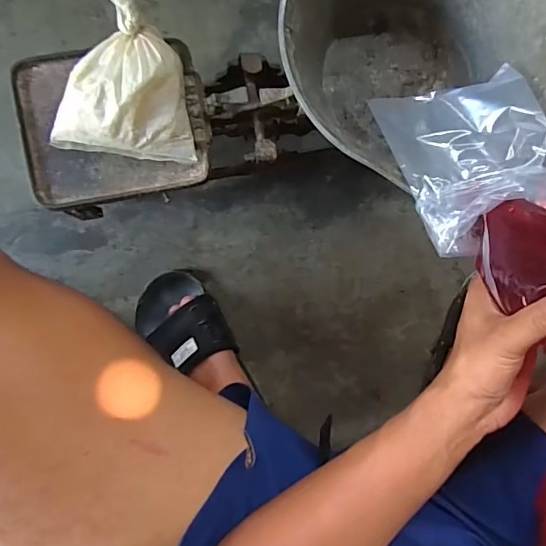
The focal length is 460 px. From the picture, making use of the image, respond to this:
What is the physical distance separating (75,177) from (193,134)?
0.421ft

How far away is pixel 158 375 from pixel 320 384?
14.06 inches

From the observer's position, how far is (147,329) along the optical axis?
2.160 ft

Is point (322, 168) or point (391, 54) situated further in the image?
point (322, 168)

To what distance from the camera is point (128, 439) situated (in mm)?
331

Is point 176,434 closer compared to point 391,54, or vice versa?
point 176,434

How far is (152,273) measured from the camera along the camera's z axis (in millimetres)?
667

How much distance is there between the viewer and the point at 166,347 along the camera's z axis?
2.002 feet

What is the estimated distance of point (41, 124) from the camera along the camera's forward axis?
50.1 centimetres

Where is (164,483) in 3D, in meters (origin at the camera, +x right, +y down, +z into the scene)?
(-0.070, 0.141, 0.346)

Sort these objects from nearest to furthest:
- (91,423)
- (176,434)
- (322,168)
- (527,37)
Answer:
(91,423)
(176,434)
(527,37)
(322,168)

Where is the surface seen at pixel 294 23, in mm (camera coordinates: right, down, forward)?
(20, -215, 378)

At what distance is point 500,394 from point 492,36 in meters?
0.35

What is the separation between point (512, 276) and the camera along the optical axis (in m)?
0.31

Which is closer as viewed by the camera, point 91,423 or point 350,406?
point 91,423

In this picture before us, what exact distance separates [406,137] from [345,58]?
0.434 feet

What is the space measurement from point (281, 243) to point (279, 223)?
2.8 cm

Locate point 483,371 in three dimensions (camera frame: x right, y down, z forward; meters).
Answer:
(0.146, 0.066, 0.310)

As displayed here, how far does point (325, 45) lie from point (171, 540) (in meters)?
0.45

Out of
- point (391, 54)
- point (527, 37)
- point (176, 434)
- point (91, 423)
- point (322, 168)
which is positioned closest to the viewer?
point (91, 423)

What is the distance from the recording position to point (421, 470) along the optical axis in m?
0.33

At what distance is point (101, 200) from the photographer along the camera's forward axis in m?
0.51

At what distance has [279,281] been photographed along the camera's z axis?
66.8 centimetres
